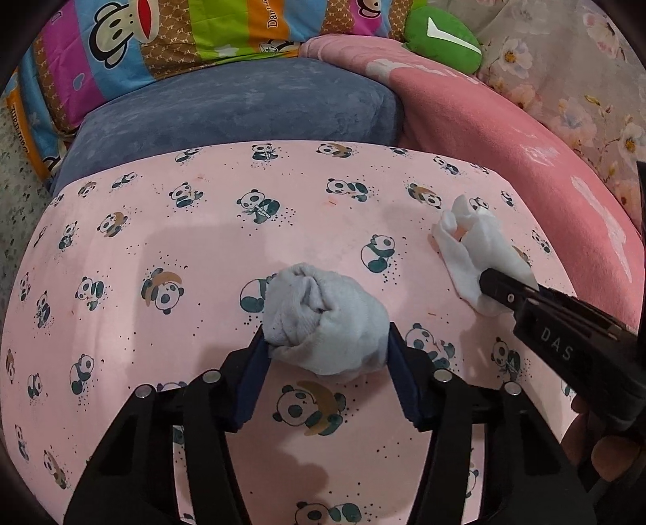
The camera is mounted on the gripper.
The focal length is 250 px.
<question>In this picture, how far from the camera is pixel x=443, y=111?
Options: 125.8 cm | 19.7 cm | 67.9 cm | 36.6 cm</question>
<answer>36.6 cm</answer>
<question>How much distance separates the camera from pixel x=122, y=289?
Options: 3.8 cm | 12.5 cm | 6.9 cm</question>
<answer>12.5 cm</answer>
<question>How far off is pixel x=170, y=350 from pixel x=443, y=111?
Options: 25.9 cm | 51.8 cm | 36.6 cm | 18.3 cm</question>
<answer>51.8 cm</answer>
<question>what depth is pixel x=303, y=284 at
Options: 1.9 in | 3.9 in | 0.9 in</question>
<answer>3.9 in</answer>
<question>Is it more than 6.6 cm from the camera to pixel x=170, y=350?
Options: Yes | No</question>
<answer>Yes</answer>
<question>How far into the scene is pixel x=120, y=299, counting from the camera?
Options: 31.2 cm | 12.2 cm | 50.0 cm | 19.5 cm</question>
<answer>12.2 cm</answer>
